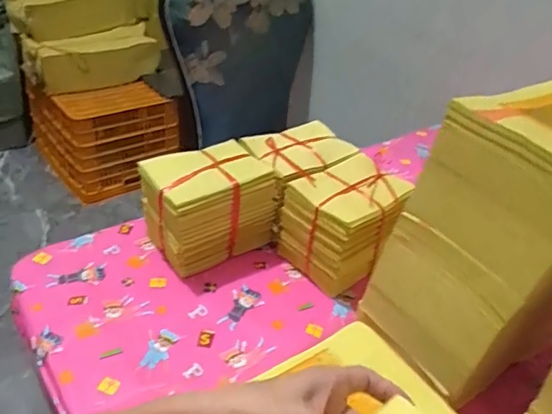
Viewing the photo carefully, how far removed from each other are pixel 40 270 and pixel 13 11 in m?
1.646

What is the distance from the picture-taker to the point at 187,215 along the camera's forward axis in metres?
0.648

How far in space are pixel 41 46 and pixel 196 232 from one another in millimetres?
1592

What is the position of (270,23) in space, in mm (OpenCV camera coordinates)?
(-14, -496, 1363)

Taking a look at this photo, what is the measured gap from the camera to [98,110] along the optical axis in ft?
6.538

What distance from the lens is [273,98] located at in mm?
1570

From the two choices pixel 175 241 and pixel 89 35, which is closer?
pixel 175 241

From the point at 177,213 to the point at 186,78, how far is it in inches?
30.29

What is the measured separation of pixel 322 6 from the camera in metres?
1.554

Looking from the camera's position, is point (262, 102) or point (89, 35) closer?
point (262, 102)

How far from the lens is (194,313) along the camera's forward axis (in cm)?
65.6

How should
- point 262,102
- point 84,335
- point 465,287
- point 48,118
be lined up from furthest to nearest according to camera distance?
point 48,118, point 262,102, point 84,335, point 465,287

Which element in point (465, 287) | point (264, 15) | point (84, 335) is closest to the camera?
point (465, 287)

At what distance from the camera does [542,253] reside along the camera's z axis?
1.616 ft

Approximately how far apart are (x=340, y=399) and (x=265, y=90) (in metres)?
1.293

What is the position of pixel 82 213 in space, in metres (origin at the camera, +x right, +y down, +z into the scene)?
(-0.721, 0.023, 1.873)

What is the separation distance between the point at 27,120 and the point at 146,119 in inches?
25.92

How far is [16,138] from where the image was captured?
2170 mm

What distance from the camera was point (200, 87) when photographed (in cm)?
143.2

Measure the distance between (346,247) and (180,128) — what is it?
139.4 centimetres

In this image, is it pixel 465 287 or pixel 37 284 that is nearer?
pixel 465 287

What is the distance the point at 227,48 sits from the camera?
1342 mm

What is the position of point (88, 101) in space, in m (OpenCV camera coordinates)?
(-0.721, -0.408, 1.936)
